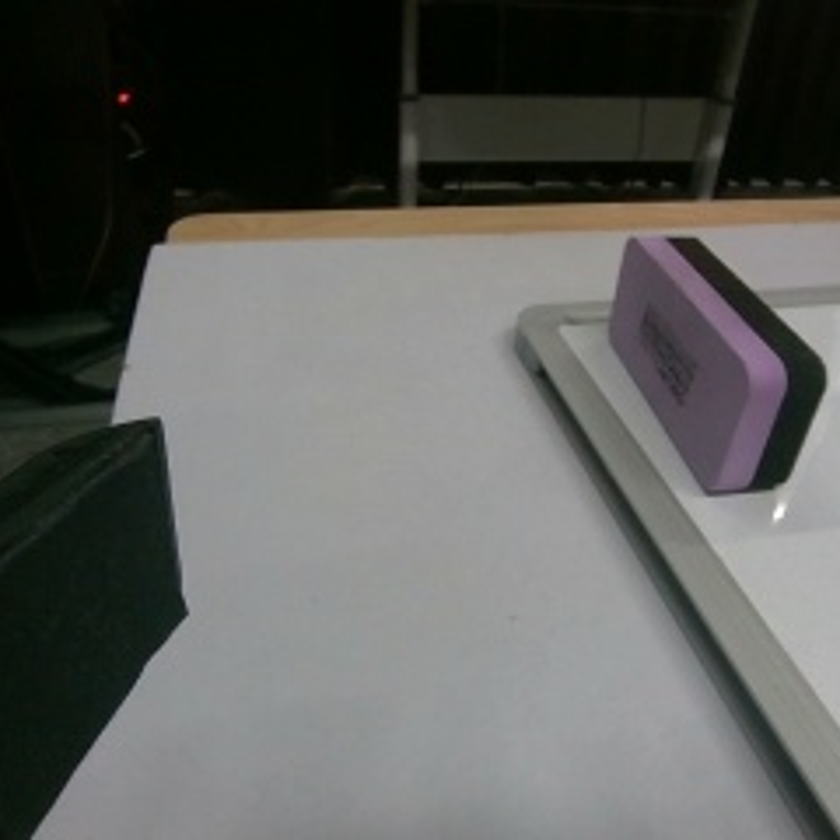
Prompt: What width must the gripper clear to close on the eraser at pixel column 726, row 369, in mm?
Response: 55

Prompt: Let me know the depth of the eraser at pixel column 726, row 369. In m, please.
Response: 0.242

